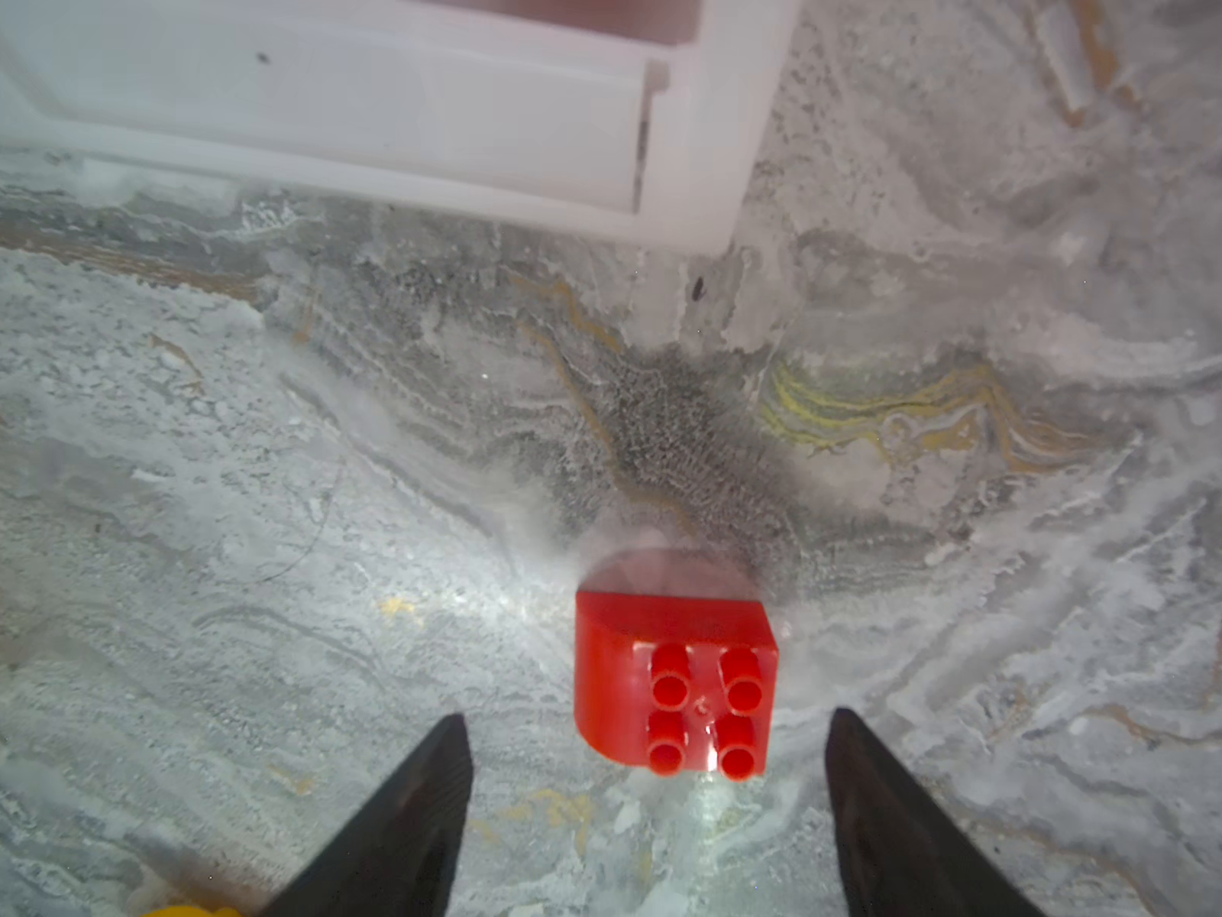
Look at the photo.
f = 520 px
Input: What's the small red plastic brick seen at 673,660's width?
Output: 4.7 cm wide.
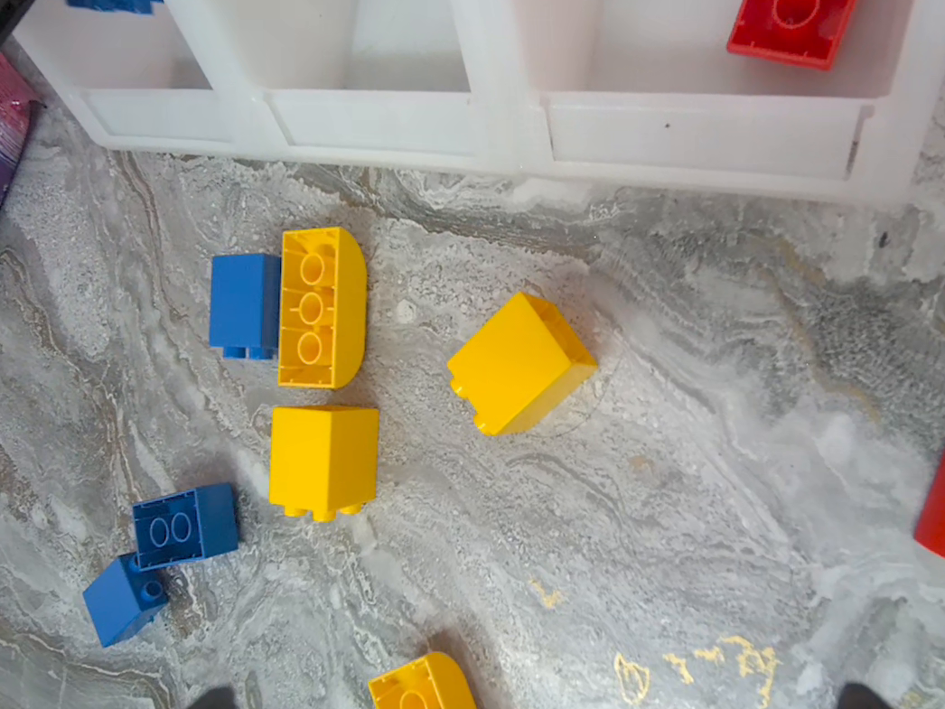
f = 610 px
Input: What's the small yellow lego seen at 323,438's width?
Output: 4.4 cm wide.
